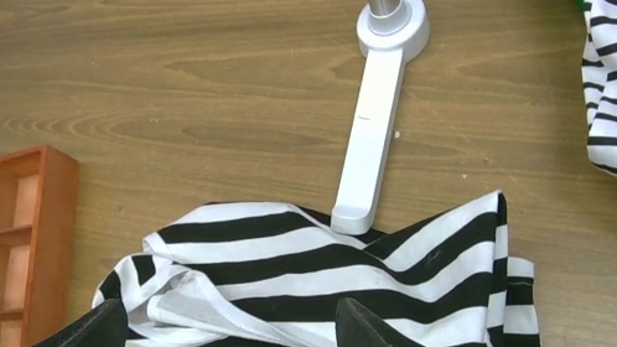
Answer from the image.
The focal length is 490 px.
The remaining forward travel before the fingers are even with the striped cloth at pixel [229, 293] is 0.140 metres.
